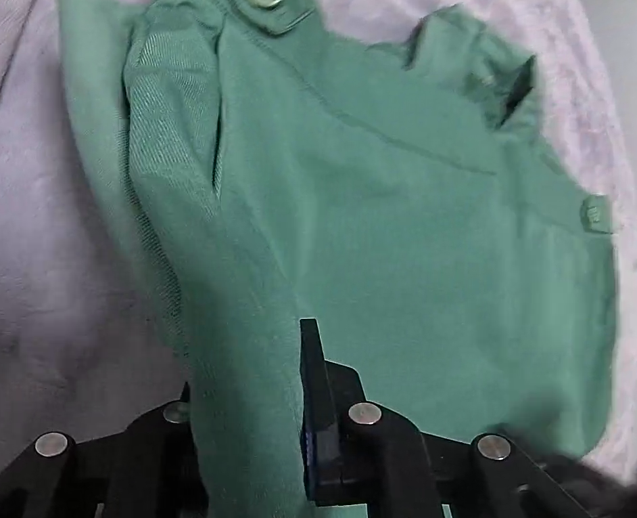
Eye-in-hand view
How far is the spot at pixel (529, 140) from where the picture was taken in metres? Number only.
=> 0.290
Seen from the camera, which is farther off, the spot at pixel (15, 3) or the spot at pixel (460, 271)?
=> spot at pixel (460, 271)
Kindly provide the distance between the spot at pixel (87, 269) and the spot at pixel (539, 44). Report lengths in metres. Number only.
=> 0.453
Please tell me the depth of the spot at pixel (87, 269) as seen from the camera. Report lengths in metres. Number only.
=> 0.134
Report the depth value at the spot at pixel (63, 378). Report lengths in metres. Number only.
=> 0.124
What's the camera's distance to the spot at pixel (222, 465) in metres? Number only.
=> 0.078
